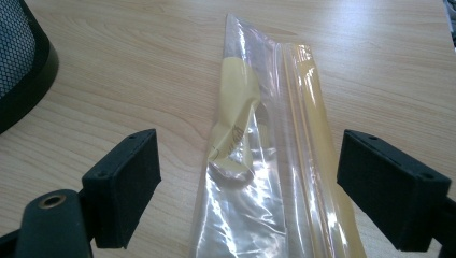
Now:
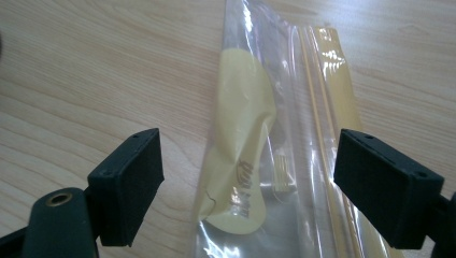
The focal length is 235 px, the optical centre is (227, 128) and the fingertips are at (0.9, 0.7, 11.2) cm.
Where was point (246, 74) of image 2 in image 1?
[239, 73]
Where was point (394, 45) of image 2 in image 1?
[352, 55]
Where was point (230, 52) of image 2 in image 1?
[228, 59]
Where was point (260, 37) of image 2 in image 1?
[251, 50]
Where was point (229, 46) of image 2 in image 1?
[228, 56]
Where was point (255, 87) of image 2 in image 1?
[246, 81]
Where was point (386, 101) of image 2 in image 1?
[344, 94]
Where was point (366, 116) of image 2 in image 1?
[328, 104]
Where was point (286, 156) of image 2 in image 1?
[267, 127]
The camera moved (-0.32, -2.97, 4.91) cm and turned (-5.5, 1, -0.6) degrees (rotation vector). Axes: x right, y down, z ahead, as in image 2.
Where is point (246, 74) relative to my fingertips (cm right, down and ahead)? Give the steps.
In image 1: (239, 73)
Lens distortion: small
With the camera's turn undone = (239, 73) rotated by (5.5, -1, 0.6) degrees = (236, 49)
Shift in y = 49 - 74 = -25 px
Pixels from centre = 49 - 128 = -79 px
Depth = (focal length × move down - pixels from centre × move ahead) / shift = (235 × (-2.97) - (-79) × 4.91) / (-25) = (-697.95 - (-387.89)) / (-25) = -310.06 / (-25) = 12.4 cm
Right of the camera = (x - centre x) × depth / focal length = (246 - 227) × 12.4 / 235 = 1.0 cm
Down from the camera = (y - centre y) × depth / focal length = (74 - 128) × 12.4 / 235 = -2.8 cm
Offset = (right, down, depth) - fingertips = (1.0, -2.8, 12.4) - (0.9, 0.7, 11.2) = (0.1, -3.5, 1.2) cm
Is that point where the fingertips would close? no
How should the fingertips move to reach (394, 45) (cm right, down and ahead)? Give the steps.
In image 1: (352, 55)
Lens distortion: small
With the camera's turn undone = (352, 55) rotated by (5.5, -1, 0.6) degrees = (352, 32)
Shift in x = 352 - 394 = -42 px
Pixels from centre = 352 - 227 = 125 px
Depth = (focal length × move right - pixels from centre × move ahead) / shift = (235 × (-0.32) - 125 × 4.91) / (-42) = (-75.2 - 613.75) / (-42) = -688.95 / (-42) = 16.4 cm
Right of the camera ≈ 11.8 cm
Down from the camera ≈ -5.9 cm
Offset = (right, down, depth) - fingertips = (11.8, -5.9, 16.4) - (0.9, 0.7, 11.2) = (10.9, -6.6, 5.2) cm
Is that point where the fingertips would close? no
